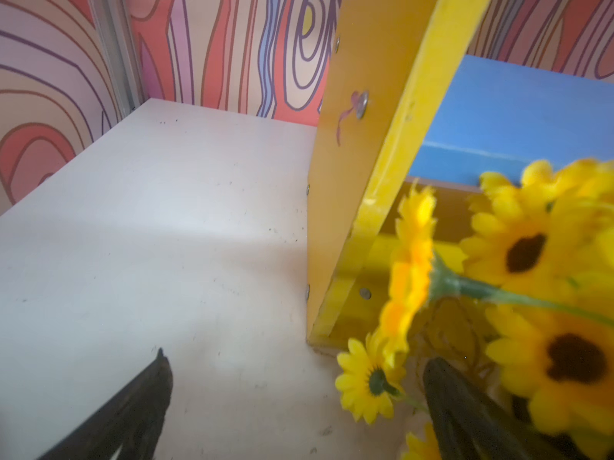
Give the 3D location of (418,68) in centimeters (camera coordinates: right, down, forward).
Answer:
(2.9, -4.0, 6.9)

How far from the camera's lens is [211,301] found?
0.18 metres

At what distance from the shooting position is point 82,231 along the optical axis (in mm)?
205

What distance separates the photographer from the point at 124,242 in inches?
8.10

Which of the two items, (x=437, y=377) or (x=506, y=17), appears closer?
(x=437, y=377)

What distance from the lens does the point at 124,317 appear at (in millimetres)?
166

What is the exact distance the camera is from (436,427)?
90 mm

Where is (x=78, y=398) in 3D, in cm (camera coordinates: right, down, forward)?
(-12.3, 8.5, 13.4)

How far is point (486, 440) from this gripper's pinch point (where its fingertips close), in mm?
57

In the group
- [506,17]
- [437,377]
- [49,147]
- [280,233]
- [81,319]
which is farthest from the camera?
[506,17]

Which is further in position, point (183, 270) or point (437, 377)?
point (183, 270)

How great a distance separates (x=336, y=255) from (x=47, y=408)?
6.56 inches

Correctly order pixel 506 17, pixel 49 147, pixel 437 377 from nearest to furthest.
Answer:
pixel 437 377, pixel 49 147, pixel 506 17

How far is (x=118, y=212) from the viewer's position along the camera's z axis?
0.741 feet

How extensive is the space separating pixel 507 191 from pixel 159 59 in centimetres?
49.0

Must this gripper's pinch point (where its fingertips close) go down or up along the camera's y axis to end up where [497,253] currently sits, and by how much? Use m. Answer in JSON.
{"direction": "up", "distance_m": 0.042}

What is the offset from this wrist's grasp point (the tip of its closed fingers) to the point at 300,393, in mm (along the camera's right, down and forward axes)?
(0, 43, 61)

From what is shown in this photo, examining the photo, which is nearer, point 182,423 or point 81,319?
point 182,423

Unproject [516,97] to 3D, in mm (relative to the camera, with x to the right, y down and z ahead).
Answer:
(115, -69, 146)

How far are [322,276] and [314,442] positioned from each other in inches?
3.29

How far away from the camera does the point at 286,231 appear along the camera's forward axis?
0.813 feet

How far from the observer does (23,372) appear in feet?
0.45

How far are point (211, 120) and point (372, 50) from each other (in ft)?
1.09

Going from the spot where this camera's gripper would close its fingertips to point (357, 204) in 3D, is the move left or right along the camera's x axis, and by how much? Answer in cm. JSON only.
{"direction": "right", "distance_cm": 2.3}

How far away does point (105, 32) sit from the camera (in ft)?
1.13

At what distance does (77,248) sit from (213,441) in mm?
169

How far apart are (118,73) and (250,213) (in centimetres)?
33.3
